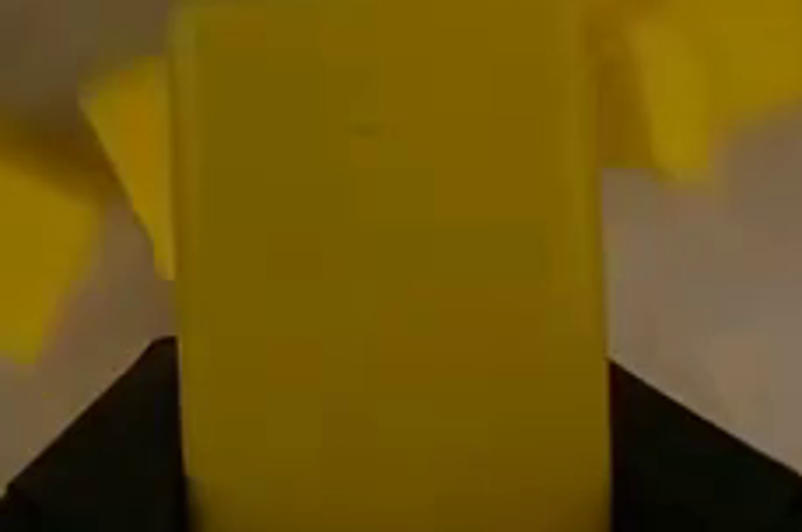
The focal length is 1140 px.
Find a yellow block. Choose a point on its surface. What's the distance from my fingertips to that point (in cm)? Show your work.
Where the fingertips would meet: pixel (379, 389), depth ≈ 11.0 cm
Yellow block: pixel (393, 358), depth ≈ 7.8 cm
Forward = object depth - fingertip depth = 7.8 - 11.0 = -3.2 cm
Right of the fingertips ≈ -0.2 cm
Down from the fingertips ≈ -0.8 cm
Distance = sqrt(forward^2 + right^2 + down^2) = sqrt((-3.2)^2 + (-0.2)^2 + (-0.8)^2) = 3.3 cm
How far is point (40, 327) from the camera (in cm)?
16.9
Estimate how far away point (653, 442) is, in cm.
8.1
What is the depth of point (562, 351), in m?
0.078
